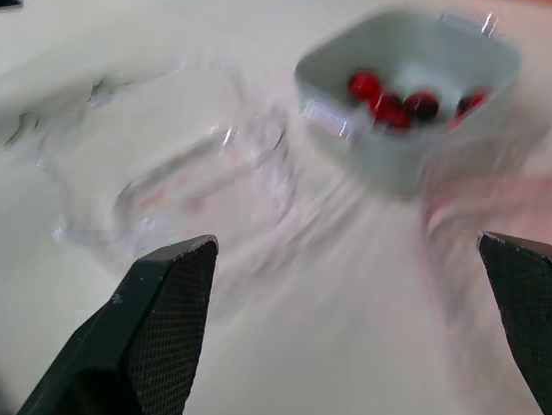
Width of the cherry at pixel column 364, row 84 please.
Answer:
1.1 in
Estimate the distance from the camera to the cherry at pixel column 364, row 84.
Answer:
13.9 in
